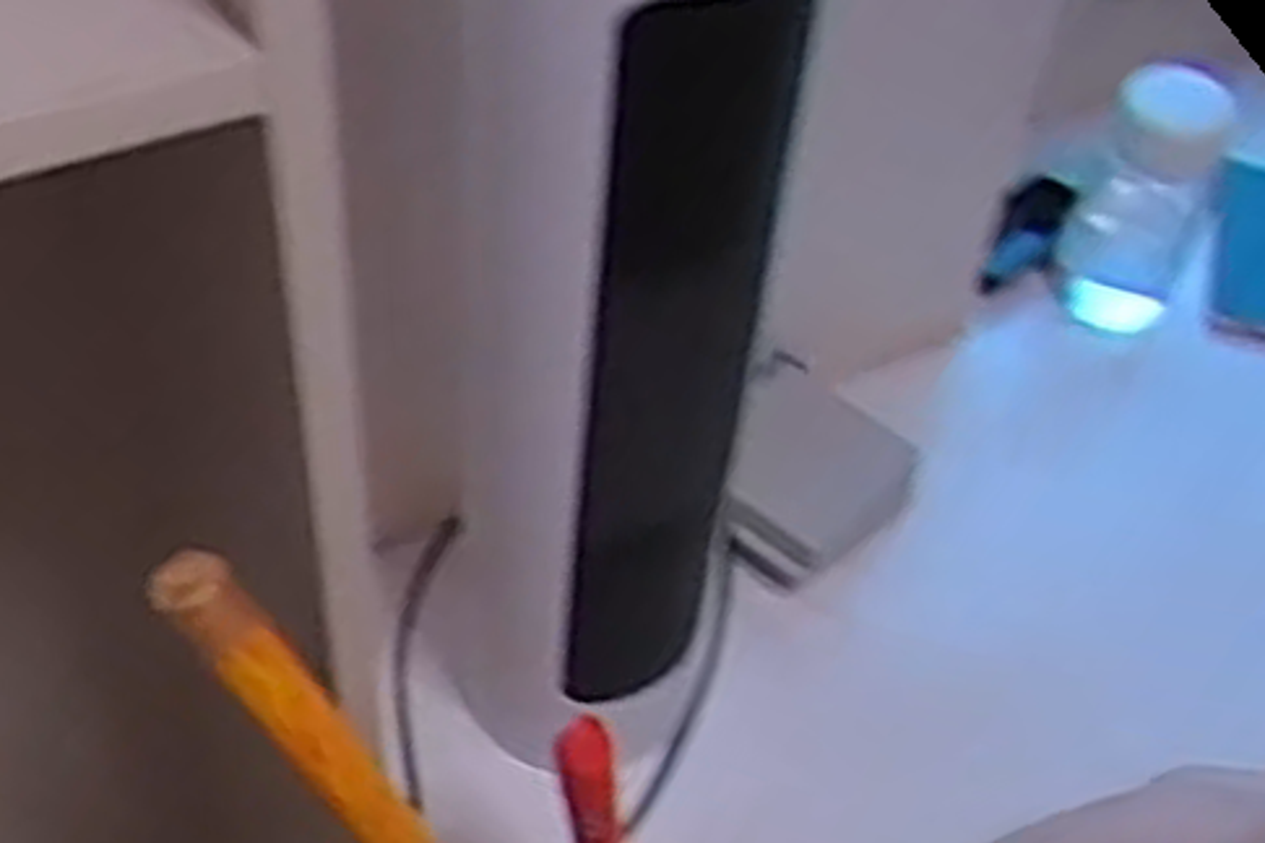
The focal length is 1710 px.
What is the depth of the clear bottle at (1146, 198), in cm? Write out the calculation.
Edge pixels: (1194, 66), (1087, 327)
Real size ~ 16.7 cm
Size in the image = sqrt((1194 - 1087)**2 + (327 - 66)**2) = 282 px
Distance = focal length * real size / size in the image = 1710 * 16.7 / 282 = 101.3 cm
